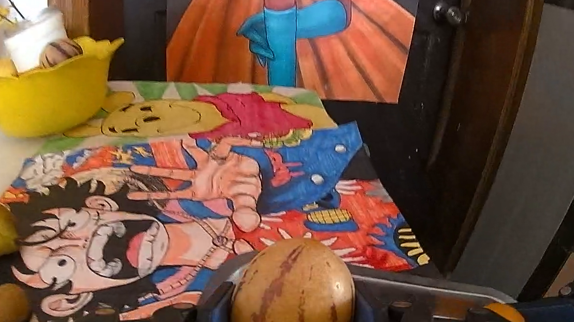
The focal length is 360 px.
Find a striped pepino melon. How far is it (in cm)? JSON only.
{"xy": [293, 300], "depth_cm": 11.9}
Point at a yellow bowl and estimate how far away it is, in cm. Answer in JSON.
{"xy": [37, 102], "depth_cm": 32.2}
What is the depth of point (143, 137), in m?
0.373
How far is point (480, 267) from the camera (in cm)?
78.6
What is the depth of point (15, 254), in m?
0.209
